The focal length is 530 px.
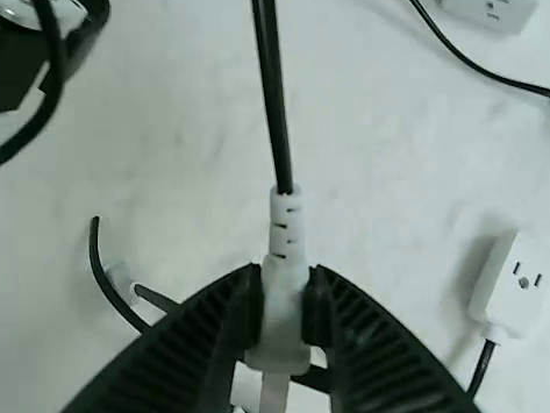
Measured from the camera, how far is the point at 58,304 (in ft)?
0.884

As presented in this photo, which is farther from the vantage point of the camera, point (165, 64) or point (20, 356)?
point (165, 64)

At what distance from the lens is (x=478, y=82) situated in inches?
11.79

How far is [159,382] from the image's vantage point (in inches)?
3.66

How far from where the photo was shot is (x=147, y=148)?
0.959 feet

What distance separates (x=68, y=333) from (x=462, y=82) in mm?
251

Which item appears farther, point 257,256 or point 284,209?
point 257,256

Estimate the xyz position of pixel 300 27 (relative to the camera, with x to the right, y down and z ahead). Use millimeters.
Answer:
(15, -103, 306)

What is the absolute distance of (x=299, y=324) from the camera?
0.129 meters

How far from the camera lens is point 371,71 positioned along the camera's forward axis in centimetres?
30.1

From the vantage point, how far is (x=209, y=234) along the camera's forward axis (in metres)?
0.280

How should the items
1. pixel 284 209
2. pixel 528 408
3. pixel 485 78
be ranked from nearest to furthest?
pixel 284 209
pixel 528 408
pixel 485 78

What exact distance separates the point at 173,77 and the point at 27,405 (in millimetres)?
186

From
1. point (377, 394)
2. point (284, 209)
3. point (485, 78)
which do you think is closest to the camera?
point (377, 394)

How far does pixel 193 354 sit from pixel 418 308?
19.5cm

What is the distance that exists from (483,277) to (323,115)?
0.121m

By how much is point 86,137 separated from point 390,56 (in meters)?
0.176

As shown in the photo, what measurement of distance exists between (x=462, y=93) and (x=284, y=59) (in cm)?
10.3

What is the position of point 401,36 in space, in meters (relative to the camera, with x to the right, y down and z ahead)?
(0.073, -0.098, 0.305)

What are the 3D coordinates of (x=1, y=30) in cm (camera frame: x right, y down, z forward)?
(-7.4, -4.8, 14.7)

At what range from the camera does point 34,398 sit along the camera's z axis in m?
0.260

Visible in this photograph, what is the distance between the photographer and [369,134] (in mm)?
293

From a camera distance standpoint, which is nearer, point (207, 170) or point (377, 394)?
point (377, 394)
